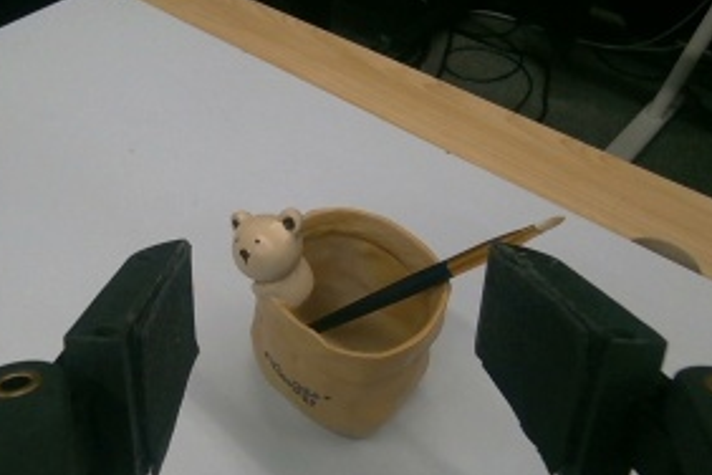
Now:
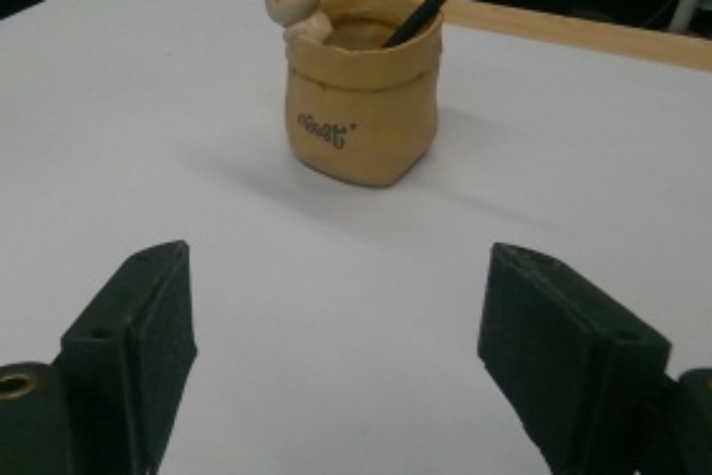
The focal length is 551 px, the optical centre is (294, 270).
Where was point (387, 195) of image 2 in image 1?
[362, 449]
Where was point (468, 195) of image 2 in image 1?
[451, 464]
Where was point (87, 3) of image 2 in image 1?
[47, 46]
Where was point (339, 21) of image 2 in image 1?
[327, 233]
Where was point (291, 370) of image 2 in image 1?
out of view
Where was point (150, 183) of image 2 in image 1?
hidden
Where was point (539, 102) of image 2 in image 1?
hidden
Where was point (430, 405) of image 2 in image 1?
out of view
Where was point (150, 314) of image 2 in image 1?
on the gripper
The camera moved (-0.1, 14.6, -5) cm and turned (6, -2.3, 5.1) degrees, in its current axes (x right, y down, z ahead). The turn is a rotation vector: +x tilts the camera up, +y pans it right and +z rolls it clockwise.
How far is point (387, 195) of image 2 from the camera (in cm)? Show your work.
Match in image 1: (362, 449)
Lens distortion: small
With the camera's turn undone = (362, 449) rotated by (-6, 2.3, -5.1) degrees = (407, 508)
Disparity in y = 508 − 195 = 313 px
Pixels from centre = 508 − 270 = 238 px
Depth = (focal length × move down − pixels from centre × move ahead) ÷ disparity = (551 × 14.6 − 238 × (-5)) ÷ 313 = (8044.6 − (-1190)) ÷ 313 = 9234.6 ÷ 313 = 29.5 cm
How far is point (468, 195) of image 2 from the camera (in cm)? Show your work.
Match in image 1: (451, 464)
Lens distortion: small
With the camera's turn undone = (451, 464) rotated by (-6, 2.3, -5.1) degrees = (503, 518)
Disparity in y = 518 − 195 = 323 px
Pixels from centre = 518 − 270 = 248 px
Depth = (focal length × move down − pixels from centre × move ahead) ÷ disparity = (551 × 14.6 − 248 × (-5)) ÷ 323 = (8044.6 − (-1240)) ÷ 323 = 9284.6 ÷ 323 = 28.7 cm
